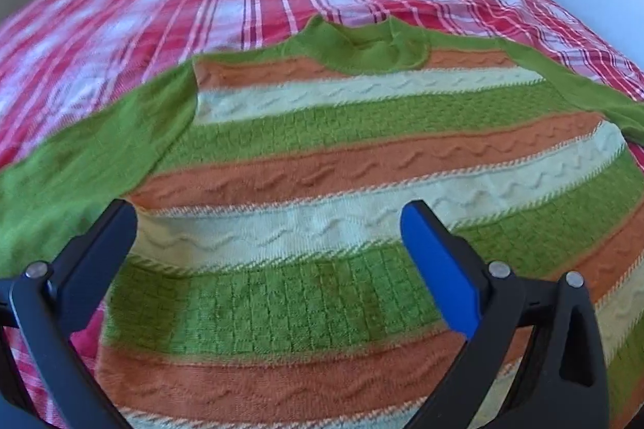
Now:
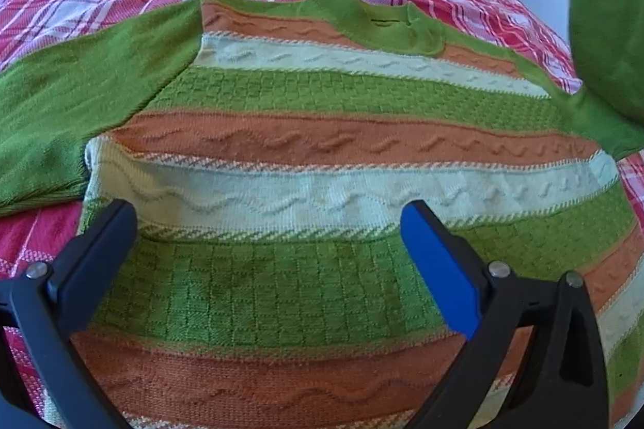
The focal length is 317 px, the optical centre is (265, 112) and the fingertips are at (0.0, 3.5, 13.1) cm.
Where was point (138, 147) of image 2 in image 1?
[151, 205]
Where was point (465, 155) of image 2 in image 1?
[445, 164]
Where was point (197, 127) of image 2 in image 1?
[197, 182]
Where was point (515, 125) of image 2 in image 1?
[504, 119]
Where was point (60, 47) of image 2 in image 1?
[79, 125]
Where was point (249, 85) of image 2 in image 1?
[241, 135]
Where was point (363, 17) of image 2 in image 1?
[344, 45]
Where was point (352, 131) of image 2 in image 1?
[333, 162]
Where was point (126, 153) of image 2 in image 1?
[142, 211]
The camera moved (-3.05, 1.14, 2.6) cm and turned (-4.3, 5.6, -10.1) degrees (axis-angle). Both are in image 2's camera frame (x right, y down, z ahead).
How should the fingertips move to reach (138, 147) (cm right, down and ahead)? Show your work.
Match in image 1: (151, 205)
Lens distortion: too large to triangulate
Depth ≈ 15.0 cm
Right of the camera ≈ -6.4 cm
Down from the camera ≈ 1.8 cm
From the fingertips = (right, down, depth) - fingertips = (-6.4, 1.8, 15.0) - (0.0, 3.5, 13.1) = (-6.4, -1.7, 1.9) cm
Would closing now pinch that exact spot? no
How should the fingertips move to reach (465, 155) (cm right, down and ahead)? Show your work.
Match in image 1: (445, 164)
Lens distortion: too large to triangulate
Depth ≈ 16.4 cm
Right of the camera ≈ 12.2 cm
Down from the camera ≈ 2.6 cm
From the fingertips = (right, down, depth) - fingertips = (12.2, 2.6, 16.4) - (0.0, 3.5, 13.1) = (12.2, -0.9, 3.3) cm
Would closing now pinch that exact spot? no
